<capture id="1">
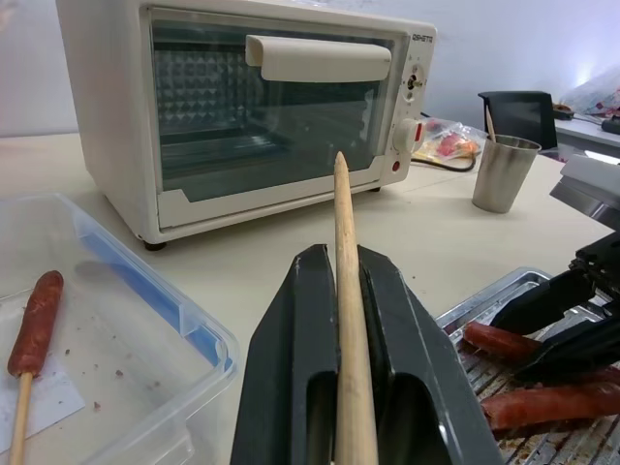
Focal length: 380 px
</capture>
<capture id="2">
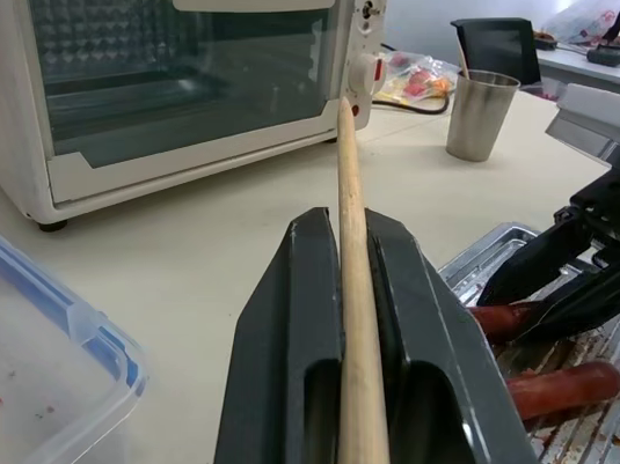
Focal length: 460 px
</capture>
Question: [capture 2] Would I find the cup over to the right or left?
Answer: right

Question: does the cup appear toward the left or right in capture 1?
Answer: right

